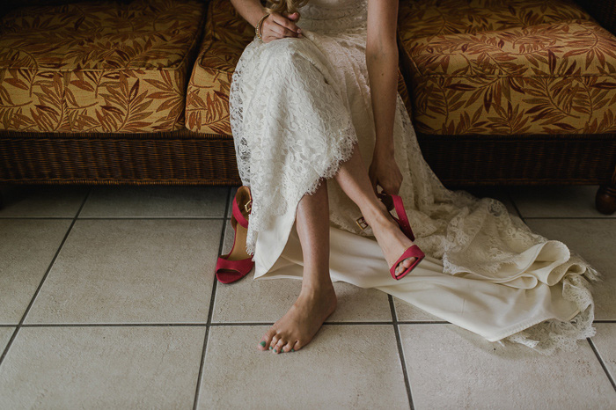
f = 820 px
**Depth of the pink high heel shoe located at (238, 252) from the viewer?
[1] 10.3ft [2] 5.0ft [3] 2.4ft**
[2]

